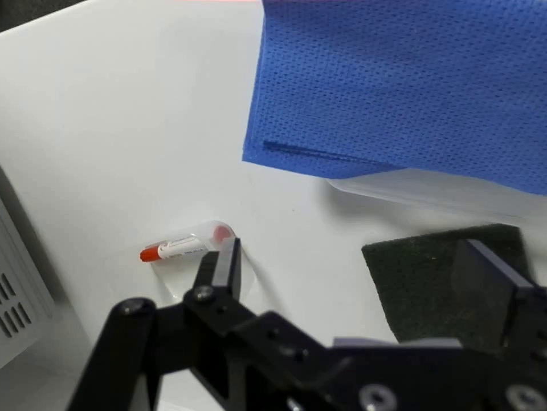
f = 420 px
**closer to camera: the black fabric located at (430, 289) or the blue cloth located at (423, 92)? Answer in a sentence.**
The nearer to the camera, of the black fabric located at (430, 289) and the blue cloth located at (423, 92), is the blue cloth.

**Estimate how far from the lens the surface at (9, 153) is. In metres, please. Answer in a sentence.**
The surface at (9, 153) lies at roughly 0.547m from the camera.

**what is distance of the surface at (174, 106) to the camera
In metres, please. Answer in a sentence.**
By my estimate, the surface at (174, 106) is 0.395m from the camera.

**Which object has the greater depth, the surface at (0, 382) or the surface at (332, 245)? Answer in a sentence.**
When the surface at (0, 382) and the surface at (332, 245) are compared by camera distance, the farther is the surface at (0, 382).

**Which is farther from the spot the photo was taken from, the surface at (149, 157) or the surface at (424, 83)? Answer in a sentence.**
For the surface at (149, 157) versus the surface at (424, 83), the deeper object is the surface at (149, 157).

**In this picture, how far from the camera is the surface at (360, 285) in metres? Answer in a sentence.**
The surface at (360, 285) lies at roughly 0.389m from the camera.

